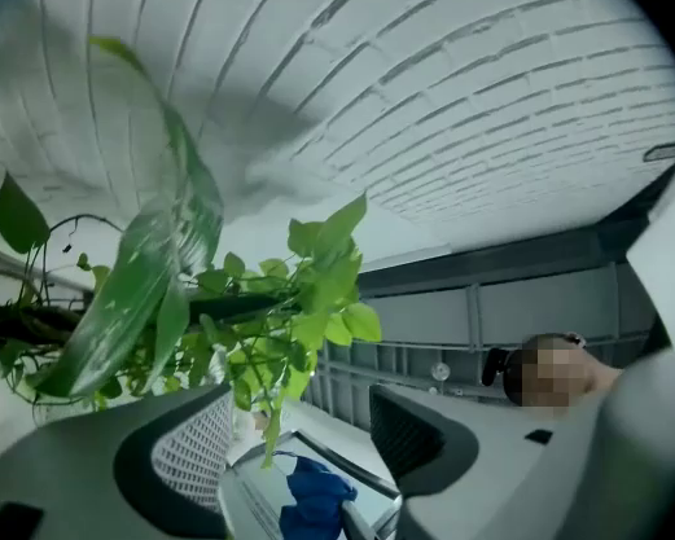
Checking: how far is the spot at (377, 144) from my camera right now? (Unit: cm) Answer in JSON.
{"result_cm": 41.7}
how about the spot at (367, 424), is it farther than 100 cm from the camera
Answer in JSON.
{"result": true}
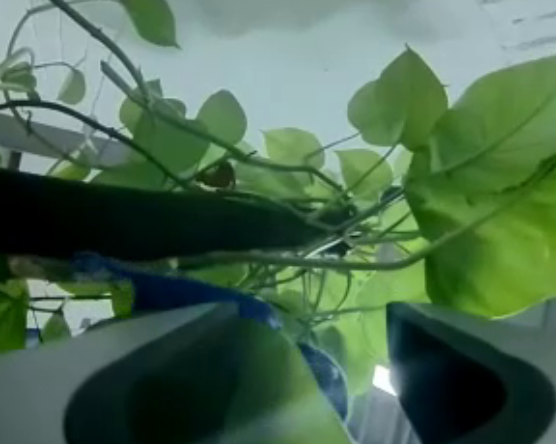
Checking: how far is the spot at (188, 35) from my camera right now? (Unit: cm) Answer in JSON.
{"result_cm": 46.0}
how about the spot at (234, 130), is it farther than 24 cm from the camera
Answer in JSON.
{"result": true}
